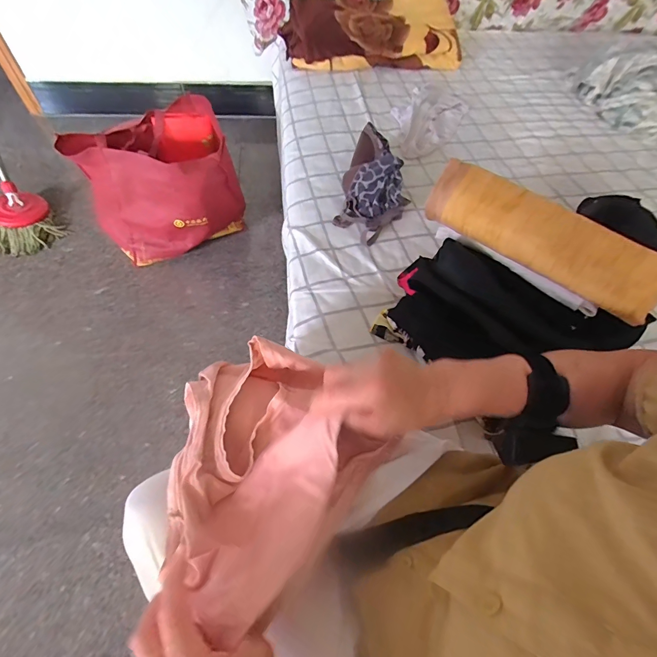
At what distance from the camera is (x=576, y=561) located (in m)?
0.178

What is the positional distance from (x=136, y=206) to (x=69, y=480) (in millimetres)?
710

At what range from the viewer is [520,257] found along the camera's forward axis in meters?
0.467

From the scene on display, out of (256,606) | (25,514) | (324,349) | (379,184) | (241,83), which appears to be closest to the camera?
(256,606)

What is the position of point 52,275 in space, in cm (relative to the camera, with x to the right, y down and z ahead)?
(-85.0, -16.3, 111.2)

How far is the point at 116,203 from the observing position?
1.006m

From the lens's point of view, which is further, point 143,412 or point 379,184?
point 143,412

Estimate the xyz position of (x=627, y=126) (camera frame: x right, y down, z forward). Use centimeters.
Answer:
(74.5, -50.2, 89.9)

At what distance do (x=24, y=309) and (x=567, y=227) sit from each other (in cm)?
131.0

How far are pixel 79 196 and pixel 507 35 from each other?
5.329 feet

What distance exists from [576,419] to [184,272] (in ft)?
3.515

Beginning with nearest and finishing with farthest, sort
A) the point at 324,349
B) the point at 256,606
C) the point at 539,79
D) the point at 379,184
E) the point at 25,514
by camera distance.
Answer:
the point at 256,606 < the point at 324,349 < the point at 379,184 < the point at 25,514 < the point at 539,79

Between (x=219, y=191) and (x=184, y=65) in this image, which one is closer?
(x=219, y=191)

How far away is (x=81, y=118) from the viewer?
1.727 m

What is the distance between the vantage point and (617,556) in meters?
0.166

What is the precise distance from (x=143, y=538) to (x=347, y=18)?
129.3 cm

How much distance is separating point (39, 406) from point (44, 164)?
1.066m

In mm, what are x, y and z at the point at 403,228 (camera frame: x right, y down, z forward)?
(143, -191, 688)

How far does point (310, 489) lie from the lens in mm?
319

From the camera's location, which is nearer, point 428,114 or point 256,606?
point 256,606

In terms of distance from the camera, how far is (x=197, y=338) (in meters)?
0.999

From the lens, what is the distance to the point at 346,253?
0.655 meters

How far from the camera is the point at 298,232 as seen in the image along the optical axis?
2.236 ft
